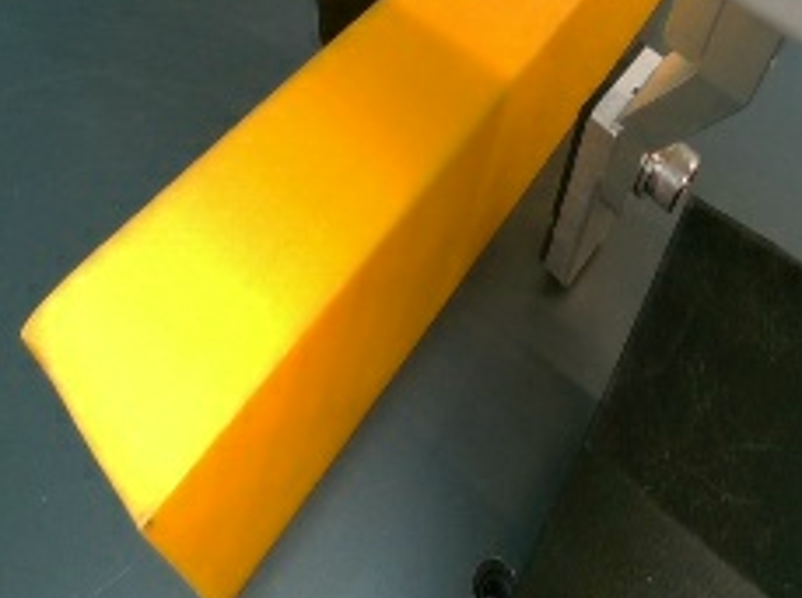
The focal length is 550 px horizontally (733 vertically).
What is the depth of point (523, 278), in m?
0.134
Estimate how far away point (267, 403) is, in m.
0.084
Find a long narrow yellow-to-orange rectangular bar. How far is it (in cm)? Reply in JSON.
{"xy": [218, 354], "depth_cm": 8.3}
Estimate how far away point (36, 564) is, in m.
0.104
